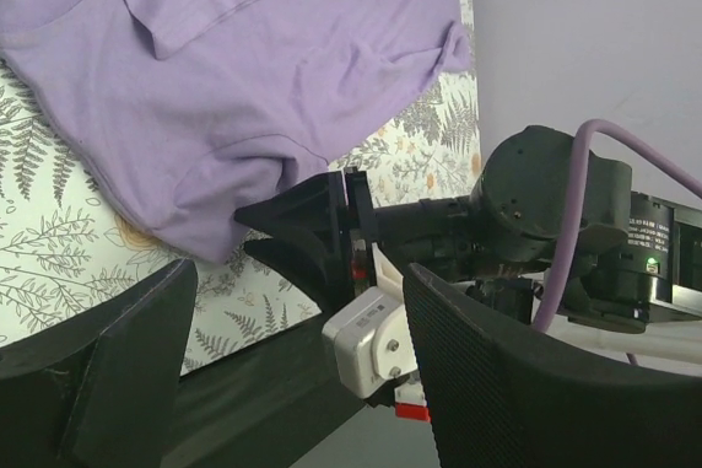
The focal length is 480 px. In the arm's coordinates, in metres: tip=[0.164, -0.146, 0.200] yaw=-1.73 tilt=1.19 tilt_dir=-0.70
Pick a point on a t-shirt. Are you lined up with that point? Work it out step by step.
T-shirt: at (209, 55)
Spot straight below the gripper: (33, 253)
Offset right in the picture: about 0.117 m
Offset up in the picture: about 0.142 m
Picture right, in the arm's axes = (cos(yaw), sin(yaw)) = (cos(-1.73), sin(-1.73)) = (-0.159, -0.987)
Picture up, in the arm's axes = (-sin(yaw), cos(yaw)) = (0.987, -0.159)
Move = offset right * picture right + offset up * picture up = 0.117 * (-0.159, -0.987) + 0.142 * (0.987, -0.159) = (0.122, -0.138) m
Target = tip + move = (0.164, -0.146) + (0.122, -0.138) = (0.286, -0.284) m
Length of the move = sqrt(0.122^2 + (-0.138)^2) = 0.184 m
Lined up (within 0.02 m)? 0.184 >= 0.02, so no
